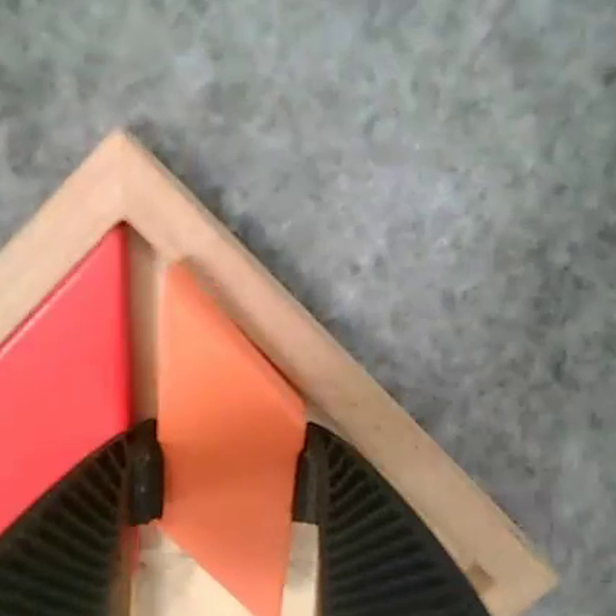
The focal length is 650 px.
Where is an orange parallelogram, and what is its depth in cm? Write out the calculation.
Location: (214, 385)
Edge pixels: (162, 447), (302, 447)
Apparent size = 302 − 162 = 140 px
Actual size ≈ 2.5 cm
Depth = focal length × actual size / apparent size = 650 × 2.5 / 140 = 11.6 cm
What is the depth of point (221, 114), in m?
0.113
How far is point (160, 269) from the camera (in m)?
0.118
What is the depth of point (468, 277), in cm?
12.4
